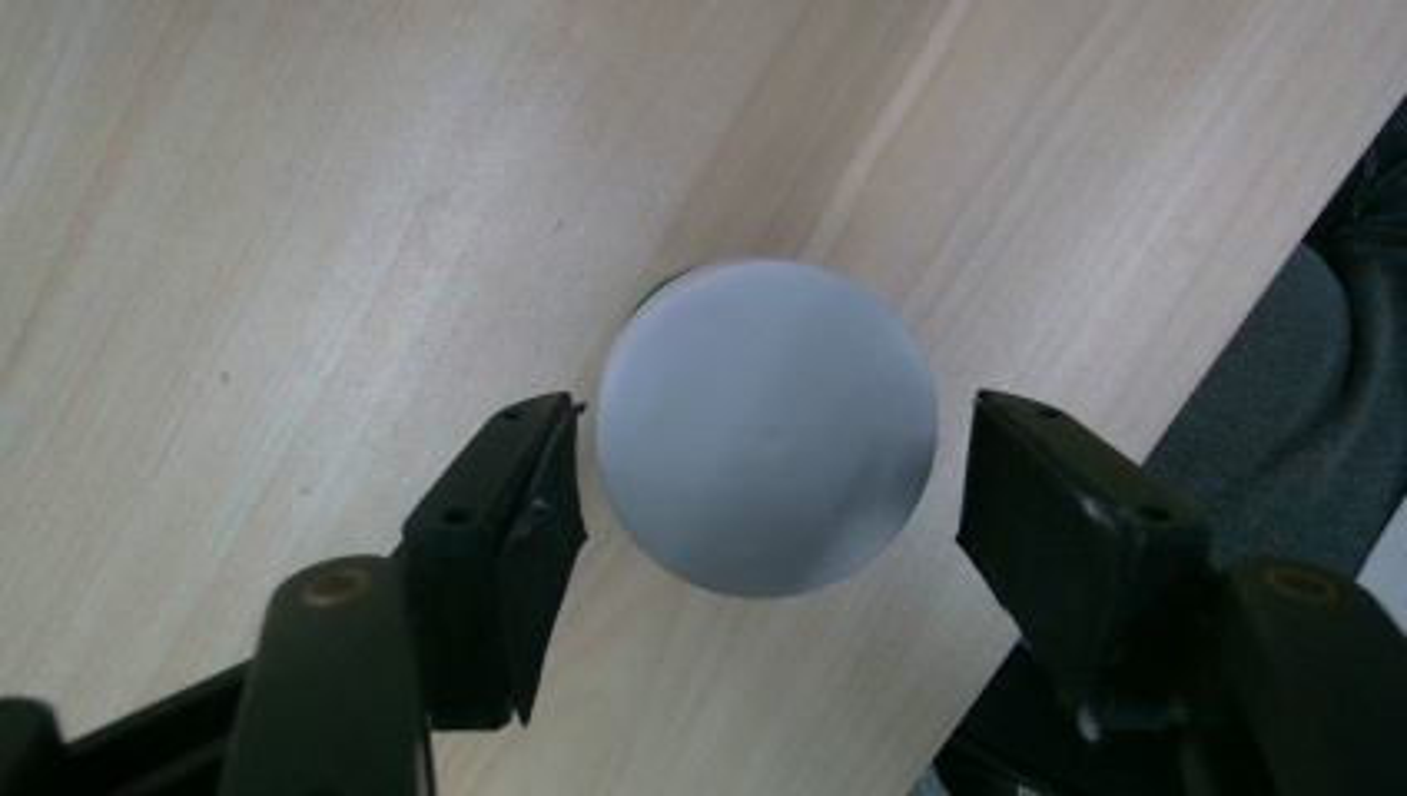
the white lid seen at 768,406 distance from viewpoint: 3.5 inches
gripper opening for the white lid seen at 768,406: 1.7 inches
